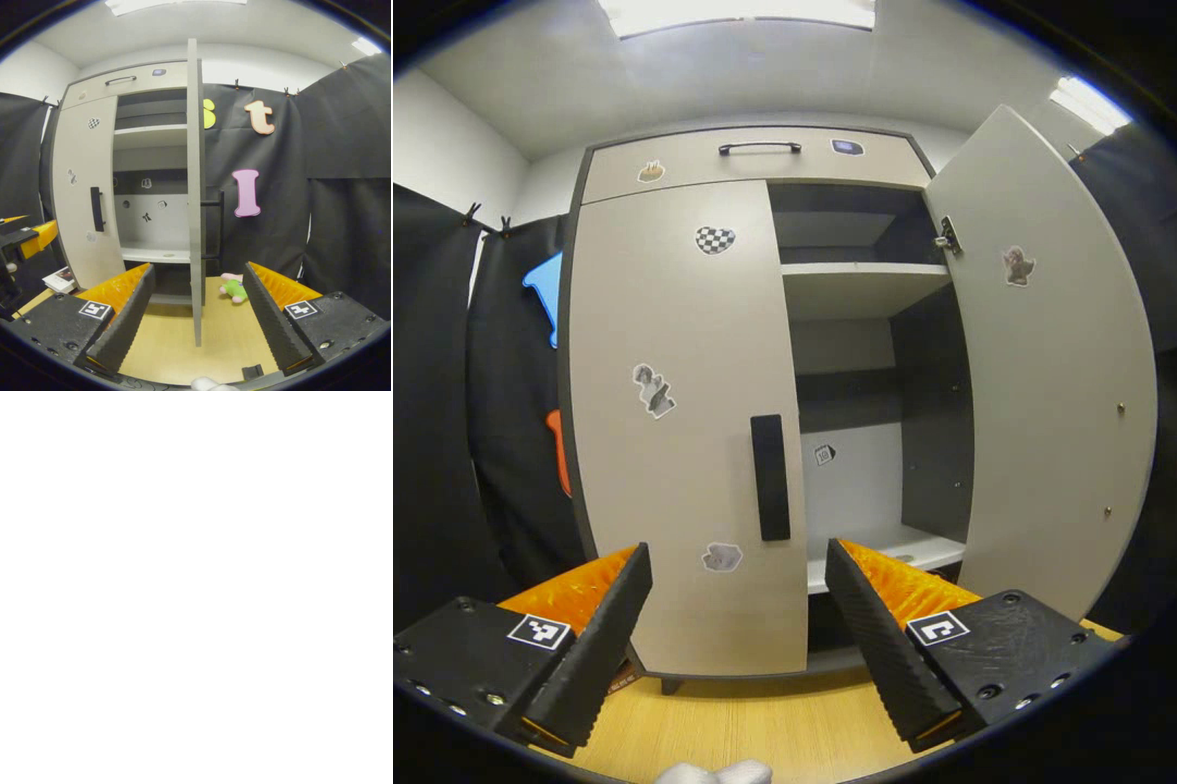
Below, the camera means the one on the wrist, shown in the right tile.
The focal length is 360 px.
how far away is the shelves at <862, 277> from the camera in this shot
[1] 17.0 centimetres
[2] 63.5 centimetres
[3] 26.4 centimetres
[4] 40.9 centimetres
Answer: 4
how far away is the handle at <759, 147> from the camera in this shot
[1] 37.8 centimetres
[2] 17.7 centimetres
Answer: 1
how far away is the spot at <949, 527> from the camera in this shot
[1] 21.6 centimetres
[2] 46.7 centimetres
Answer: 2
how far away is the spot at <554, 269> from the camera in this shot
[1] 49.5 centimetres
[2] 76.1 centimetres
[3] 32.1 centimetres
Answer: 2
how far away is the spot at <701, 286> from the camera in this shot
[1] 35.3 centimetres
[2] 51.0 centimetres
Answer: 1
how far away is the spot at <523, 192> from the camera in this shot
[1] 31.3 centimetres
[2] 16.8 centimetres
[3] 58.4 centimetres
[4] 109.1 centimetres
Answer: 4
